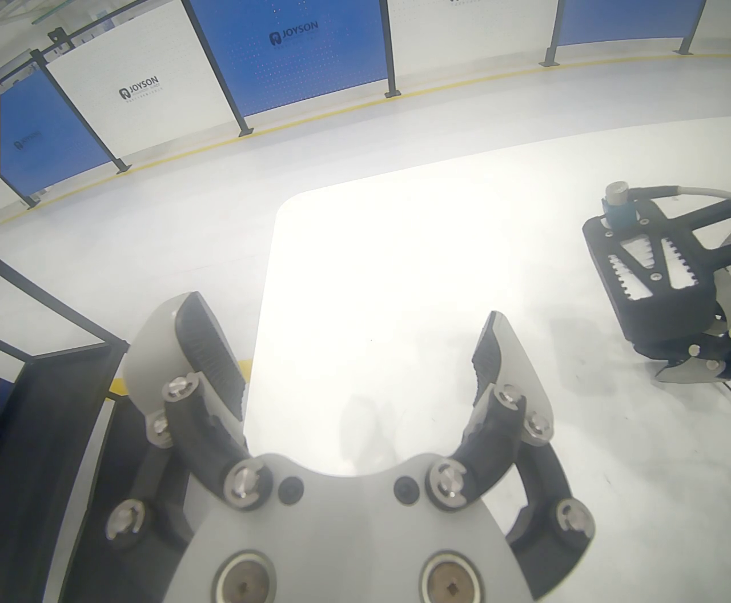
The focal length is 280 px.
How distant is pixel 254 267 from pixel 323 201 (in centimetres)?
107.0

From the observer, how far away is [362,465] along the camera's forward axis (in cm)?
21.2

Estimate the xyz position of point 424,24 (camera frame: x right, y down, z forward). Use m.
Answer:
(0.554, -2.227, 2.056)

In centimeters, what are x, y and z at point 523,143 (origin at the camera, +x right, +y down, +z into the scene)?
(104.2, -97.7, 162.7)

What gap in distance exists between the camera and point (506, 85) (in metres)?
2.137

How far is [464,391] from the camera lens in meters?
0.231

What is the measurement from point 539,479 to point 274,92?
10.081ft

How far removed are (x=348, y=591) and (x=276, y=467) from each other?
0.028 meters

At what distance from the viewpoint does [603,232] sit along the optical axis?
0.134 meters

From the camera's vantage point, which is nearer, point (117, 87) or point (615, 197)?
point (615, 197)

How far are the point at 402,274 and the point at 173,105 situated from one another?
3128 mm

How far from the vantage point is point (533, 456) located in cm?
7.7

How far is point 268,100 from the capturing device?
240.4 centimetres

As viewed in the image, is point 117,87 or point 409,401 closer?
point 409,401

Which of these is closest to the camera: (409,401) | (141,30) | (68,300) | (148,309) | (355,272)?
(409,401)

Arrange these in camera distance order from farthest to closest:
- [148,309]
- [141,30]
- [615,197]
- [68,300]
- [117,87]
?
[117,87], [141,30], [68,300], [148,309], [615,197]

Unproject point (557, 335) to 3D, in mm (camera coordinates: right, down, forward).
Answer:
(183, 31, 241)

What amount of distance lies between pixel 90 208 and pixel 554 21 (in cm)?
434.3

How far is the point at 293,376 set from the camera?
0.891ft

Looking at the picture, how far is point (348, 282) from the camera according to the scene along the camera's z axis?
329 mm

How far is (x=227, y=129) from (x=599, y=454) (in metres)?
3.235

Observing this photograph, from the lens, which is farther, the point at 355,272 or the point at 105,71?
the point at 105,71

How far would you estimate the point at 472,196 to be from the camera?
14.69 inches
